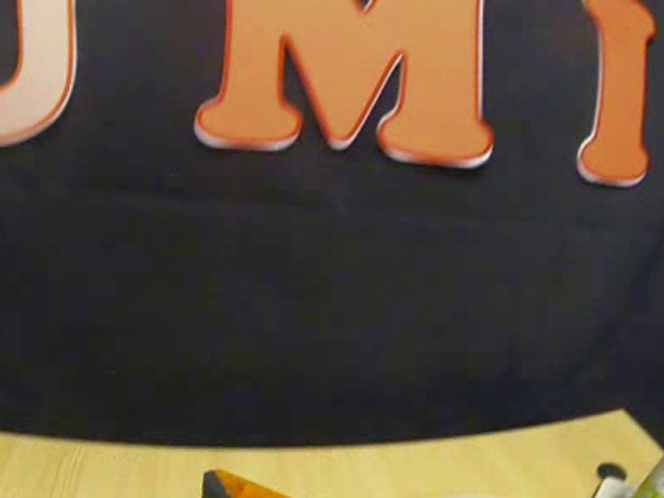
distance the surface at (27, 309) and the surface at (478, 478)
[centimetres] They're about 65.3 centimetres apart.
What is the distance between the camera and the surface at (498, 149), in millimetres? Roughly 695 millimetres from the viewpoint.
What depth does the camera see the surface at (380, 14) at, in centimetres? 60.7 centimetres or so.
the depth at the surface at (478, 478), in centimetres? Depth: 64.5 centimetres.
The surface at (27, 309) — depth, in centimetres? The depth is 64.7 centimetres.
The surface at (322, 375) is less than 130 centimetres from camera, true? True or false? True
